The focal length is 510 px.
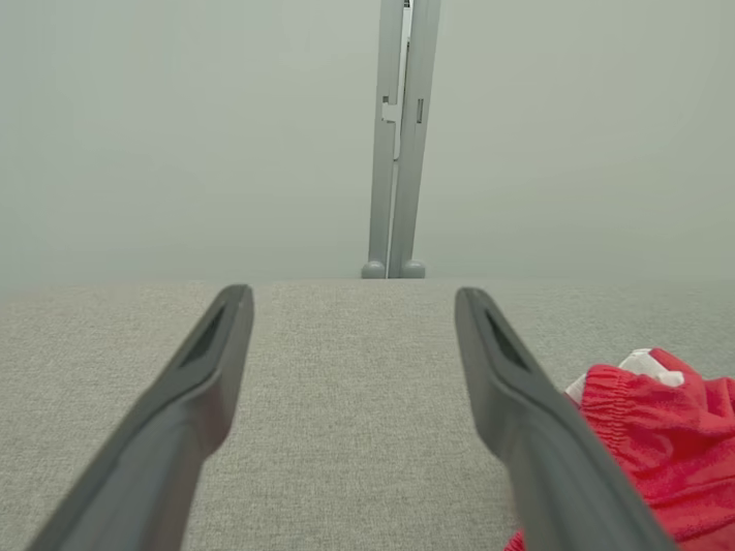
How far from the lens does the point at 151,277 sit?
804 millimetres

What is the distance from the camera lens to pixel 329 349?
38.3cm

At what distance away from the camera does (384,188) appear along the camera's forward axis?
80.1 cm

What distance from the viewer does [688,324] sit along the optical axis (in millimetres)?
451

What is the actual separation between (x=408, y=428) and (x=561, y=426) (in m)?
0.25

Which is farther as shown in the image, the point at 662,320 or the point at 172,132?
the point at 172,132

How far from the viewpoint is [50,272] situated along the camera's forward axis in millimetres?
773

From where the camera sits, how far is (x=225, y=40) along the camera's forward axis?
0.67 meters

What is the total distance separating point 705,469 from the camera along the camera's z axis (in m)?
0.21

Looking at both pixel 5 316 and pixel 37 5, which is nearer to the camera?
pixel 5 316

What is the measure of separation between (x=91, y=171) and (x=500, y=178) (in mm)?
629

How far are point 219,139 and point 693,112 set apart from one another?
0.74 m

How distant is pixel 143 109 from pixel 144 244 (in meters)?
0.21

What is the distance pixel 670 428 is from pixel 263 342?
269mm

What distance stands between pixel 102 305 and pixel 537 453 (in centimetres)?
44.9

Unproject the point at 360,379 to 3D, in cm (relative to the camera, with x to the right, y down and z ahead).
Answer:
(-0.5, 7.2, 35.2)

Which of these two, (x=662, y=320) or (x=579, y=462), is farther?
(x=662, y=320)

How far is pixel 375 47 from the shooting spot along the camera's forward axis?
70.8 centimetres

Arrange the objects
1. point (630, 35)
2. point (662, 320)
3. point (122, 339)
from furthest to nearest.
point (630, 35)
point (662, 320)
point (122, 339)

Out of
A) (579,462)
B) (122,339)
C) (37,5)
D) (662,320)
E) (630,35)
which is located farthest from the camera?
(630,35)

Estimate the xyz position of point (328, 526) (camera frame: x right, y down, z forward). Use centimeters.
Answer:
(-2.0, 12.6, 25.1)

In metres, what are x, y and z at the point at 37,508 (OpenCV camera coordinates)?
(-0.172, 0.121, 0.248)

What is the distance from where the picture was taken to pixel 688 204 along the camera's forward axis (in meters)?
0.89
